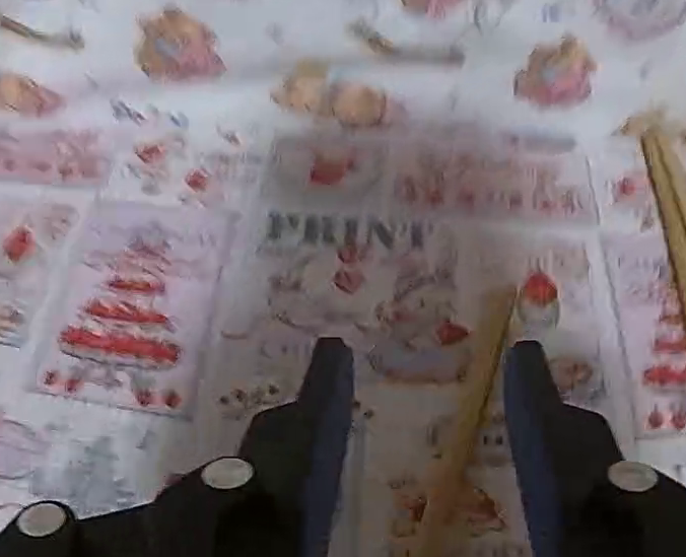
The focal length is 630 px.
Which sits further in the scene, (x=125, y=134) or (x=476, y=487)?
(x=125, y=134)

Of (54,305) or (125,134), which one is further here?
(125,134)

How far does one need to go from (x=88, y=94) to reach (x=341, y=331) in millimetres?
128

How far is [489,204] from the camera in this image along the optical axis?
20.5 centimetres

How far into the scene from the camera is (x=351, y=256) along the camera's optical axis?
19.4 cm

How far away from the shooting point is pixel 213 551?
71 mm

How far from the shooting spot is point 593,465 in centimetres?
8.3

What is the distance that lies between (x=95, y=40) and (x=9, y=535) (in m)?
0.169

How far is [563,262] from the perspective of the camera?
19.1 cm

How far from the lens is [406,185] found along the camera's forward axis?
0.211 meters

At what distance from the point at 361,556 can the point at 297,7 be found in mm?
157

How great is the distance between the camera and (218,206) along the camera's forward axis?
0.676ft

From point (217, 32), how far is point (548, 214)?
126 millimetres

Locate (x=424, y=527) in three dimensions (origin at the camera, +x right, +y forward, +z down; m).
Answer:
(0.019, 0.147, 0.063)

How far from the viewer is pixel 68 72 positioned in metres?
0.201

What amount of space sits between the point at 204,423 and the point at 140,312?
4.2 cm

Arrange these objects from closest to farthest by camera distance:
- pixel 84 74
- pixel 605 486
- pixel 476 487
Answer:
pixel 605 486 → pixel 476 487 → pixel 84 74

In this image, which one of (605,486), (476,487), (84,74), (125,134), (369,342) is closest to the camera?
(605,486)

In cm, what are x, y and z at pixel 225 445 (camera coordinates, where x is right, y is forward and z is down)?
(-3.2, 16.0, 4.5)

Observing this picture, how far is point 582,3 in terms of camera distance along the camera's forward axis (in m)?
0.176

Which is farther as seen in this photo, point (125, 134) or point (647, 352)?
point (125, 134)

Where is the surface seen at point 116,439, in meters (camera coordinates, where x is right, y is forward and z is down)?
(-0.063, 0.160, 0.045)

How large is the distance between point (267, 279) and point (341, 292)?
0.023 metres
